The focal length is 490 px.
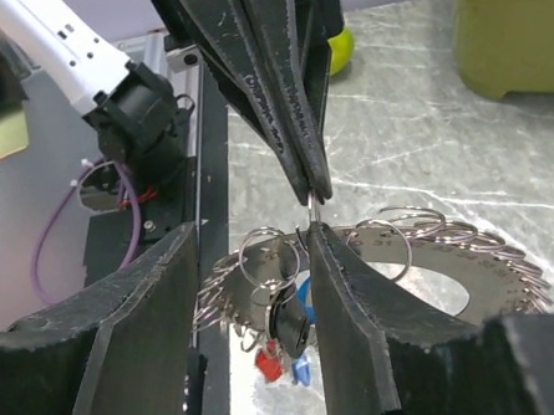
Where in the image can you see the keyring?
[472, 262]

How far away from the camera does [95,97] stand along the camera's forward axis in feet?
1.507

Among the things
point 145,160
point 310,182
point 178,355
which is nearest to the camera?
point 178,355

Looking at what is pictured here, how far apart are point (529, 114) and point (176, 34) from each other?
488 millimetres

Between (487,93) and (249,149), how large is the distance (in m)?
0.292

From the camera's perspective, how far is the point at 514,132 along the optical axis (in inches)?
21.53

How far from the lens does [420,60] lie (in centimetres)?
63.6

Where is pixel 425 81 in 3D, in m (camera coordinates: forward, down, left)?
(0.614, -0.161, -0.188)

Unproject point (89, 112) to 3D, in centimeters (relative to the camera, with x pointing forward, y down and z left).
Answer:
(47.1, -9.4, 18.5)

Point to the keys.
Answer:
(285, 329)

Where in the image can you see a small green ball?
(338, 50)

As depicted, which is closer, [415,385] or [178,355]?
[415,385]

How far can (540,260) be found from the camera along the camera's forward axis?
1.522ft

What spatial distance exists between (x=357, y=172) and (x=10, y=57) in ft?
1.889

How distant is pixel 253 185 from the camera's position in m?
0.570

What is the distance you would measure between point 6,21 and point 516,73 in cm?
51.8

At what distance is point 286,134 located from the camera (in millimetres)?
156

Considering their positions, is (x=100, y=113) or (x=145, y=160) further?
(x=145, y=160)

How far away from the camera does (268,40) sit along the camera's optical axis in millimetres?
150

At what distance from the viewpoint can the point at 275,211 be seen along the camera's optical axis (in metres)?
0.544
